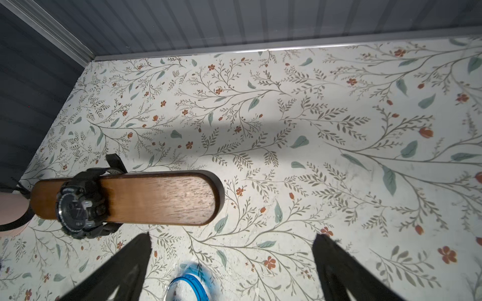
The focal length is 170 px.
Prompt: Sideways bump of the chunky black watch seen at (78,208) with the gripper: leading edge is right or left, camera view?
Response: Left.

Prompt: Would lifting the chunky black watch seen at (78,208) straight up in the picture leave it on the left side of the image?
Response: Yes.

